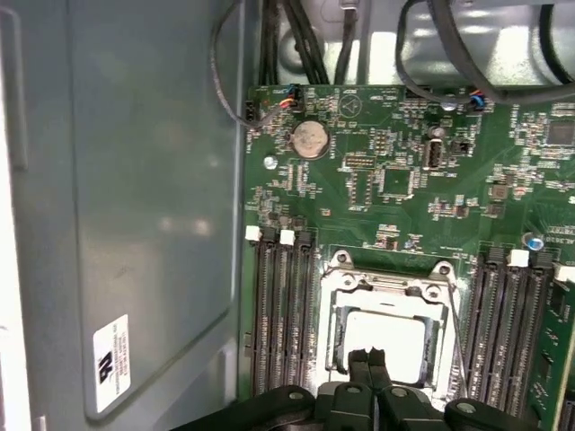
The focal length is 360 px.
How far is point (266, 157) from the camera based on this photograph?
208mm

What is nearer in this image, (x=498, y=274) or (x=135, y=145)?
(x=135, y=145)

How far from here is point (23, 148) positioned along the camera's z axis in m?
0.085

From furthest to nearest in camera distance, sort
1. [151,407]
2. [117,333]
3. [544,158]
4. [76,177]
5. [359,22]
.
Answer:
1. [359,22]
2. [544,158]
3. [151,407]
4. [117,333]
5. [76,177]

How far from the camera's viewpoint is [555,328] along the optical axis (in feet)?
0.544

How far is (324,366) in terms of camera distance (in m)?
0.219

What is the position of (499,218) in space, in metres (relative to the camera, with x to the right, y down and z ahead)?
(0.110, -0.002, 0.182)

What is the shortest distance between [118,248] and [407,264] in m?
0.147

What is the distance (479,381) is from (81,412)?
19.3cm

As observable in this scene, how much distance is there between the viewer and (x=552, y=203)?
0.175 metres

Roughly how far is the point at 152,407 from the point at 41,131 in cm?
11.7

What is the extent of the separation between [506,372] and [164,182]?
19.9 cm

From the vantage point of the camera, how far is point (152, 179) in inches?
5.33

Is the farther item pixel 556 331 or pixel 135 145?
pixel 556 331

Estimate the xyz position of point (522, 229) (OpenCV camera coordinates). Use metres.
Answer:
(0.121, 0.004, 0.180)

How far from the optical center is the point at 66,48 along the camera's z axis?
0.094 m

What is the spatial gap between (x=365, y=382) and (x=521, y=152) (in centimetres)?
13.9

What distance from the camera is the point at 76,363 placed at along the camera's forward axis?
0.352 ft

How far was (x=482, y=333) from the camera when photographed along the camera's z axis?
0.191m

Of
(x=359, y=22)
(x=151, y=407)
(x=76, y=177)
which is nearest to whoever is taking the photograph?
(x=76, y=177)

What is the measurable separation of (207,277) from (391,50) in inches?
6.29

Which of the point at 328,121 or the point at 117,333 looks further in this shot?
the point at 328,121

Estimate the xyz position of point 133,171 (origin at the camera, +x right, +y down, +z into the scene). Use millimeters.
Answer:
(-54, -18, 125)
